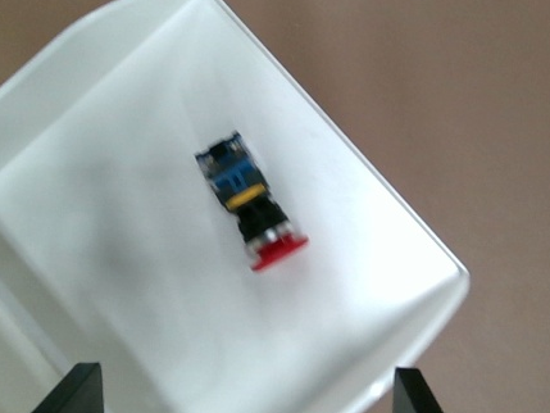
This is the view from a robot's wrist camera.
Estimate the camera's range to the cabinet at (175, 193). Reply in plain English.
I can't see the cabinet here.
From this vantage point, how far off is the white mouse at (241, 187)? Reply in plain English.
I can't answer that: there isn't a white mouse in the photo.
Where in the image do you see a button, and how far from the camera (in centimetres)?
(254, 208), 28.2 centimeters
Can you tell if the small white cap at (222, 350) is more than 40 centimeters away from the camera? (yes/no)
I don't see the small white cap anywhere in the frame.
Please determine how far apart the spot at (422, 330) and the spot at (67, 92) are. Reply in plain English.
~26.2 centimeters
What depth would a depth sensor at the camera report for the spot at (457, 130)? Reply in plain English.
The camera is 44.3 centimeters from the spot at (457, 130).
